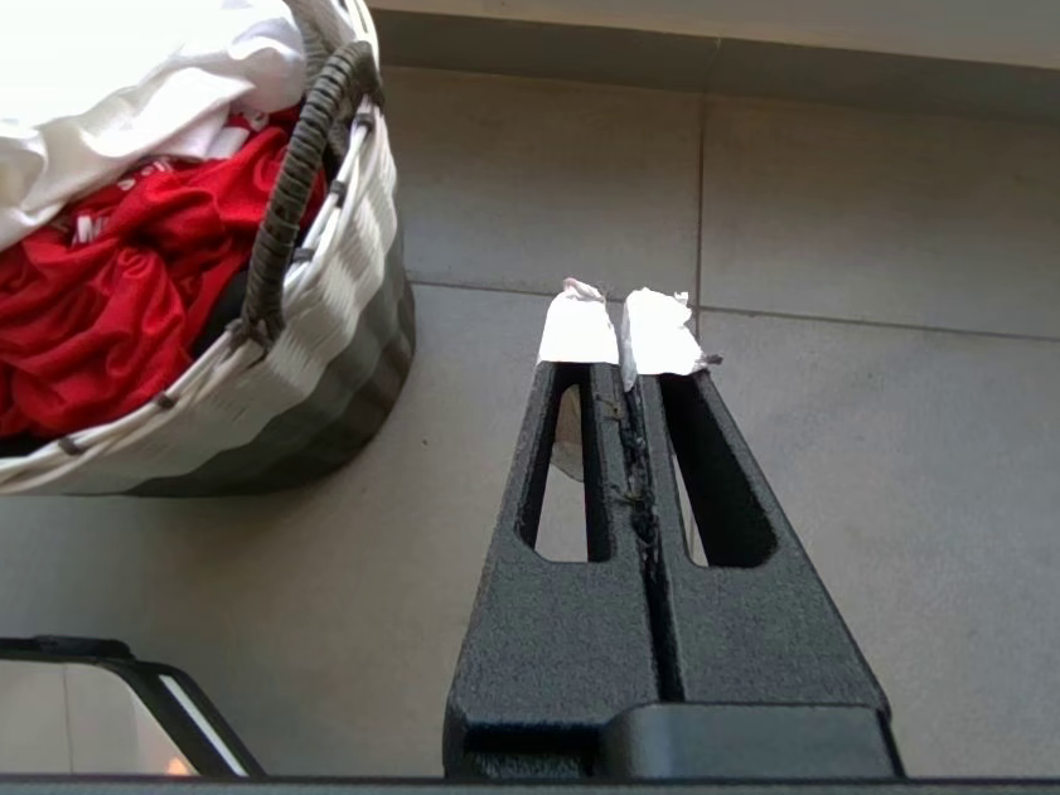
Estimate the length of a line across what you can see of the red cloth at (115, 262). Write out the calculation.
Physical size ≈ 8.9 cm
Edge pixels: (82, 200), (176, 377)
Size in pixels = √((176 - 82)² + (377 - 200)²) = 200 px
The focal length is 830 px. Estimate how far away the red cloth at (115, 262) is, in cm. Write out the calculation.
Distance from the camera = focal length · physical size / size in pixels = 830 · 8.9 / 200 = 36.9 cm
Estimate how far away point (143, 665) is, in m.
0.414
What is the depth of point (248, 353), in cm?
35.6
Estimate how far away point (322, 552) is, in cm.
65.3
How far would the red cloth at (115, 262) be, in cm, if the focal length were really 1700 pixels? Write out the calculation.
Distance from the camera = focal length · physical size / size in pixels = 1700 · 8.9 / 200 = 75.7 cm
